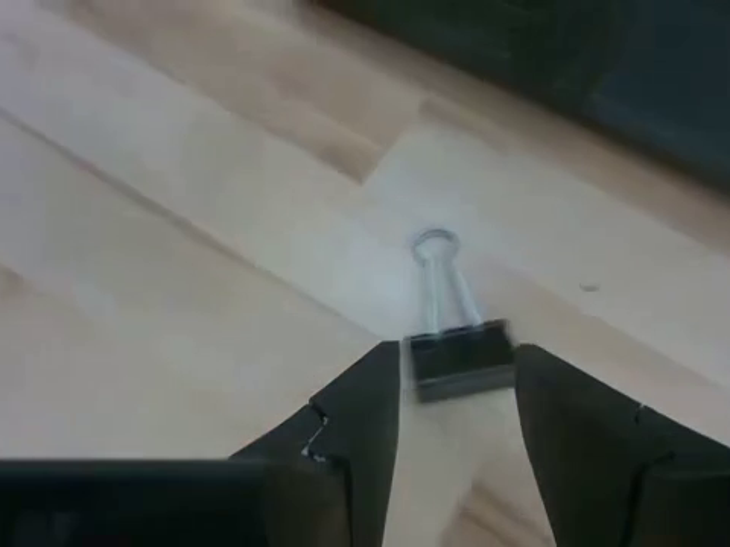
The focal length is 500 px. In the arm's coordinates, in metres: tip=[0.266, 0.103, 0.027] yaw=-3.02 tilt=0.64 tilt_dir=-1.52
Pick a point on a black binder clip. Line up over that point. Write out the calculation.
Black binder clip: pixel (458, 360)
Where the gripper would land: (441, 375)
Error right in the image: about 0.005 m
Error up in the image: about 0.005 m
Image right, in the arm's axes = (cos(yaw), sin(yaw)) = (cos(-3.02), sin(-3.02)) = (-0.993, -0.121)
Image up, in the arm's axes = (-sin(yaw), cos(yaw)) = (0.121, -0.993)
Move = error right * image right + error up * image up = 0.005 * (-0.993, -0.121) + 0.005 * (0.121, -0.993) = (-0.004, -0.006) m
Target = tip + move = (0.266, 0.103) + (-0.004, -0.006) = (0.262, 0.097) m
Distance to move = sqrt((-0.004)^2 + (-0.006)^2) = 0.007 m
Lined up before the move (within 0.02 m)? 0.007 < 0.02, so yes
